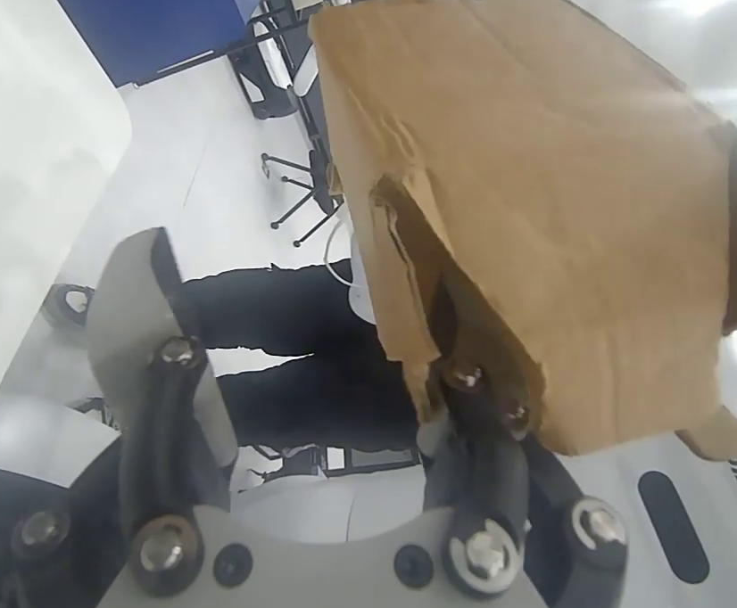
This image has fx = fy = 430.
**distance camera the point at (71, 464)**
Somewhere near 67.2 centimeters.

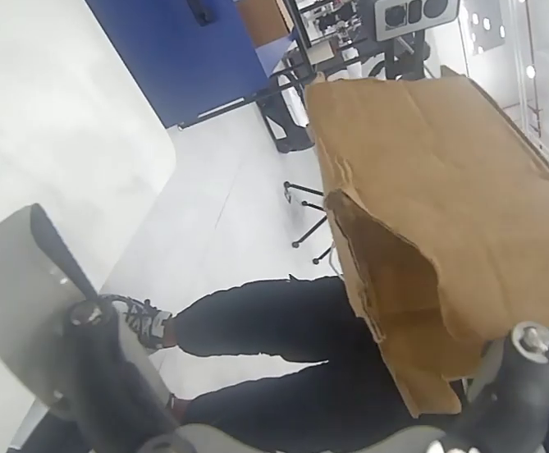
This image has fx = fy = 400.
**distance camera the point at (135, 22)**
Somewhere near 64.8 centimeters.

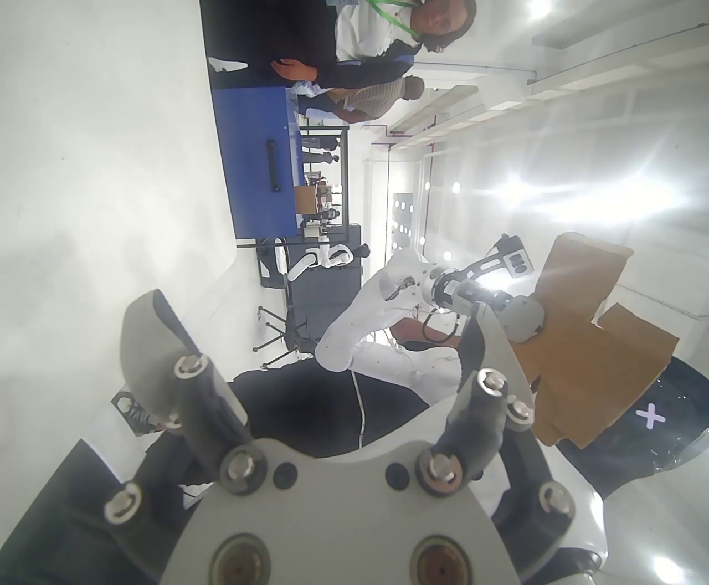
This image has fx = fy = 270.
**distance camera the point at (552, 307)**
Somewhere near 30.1 centimeters.

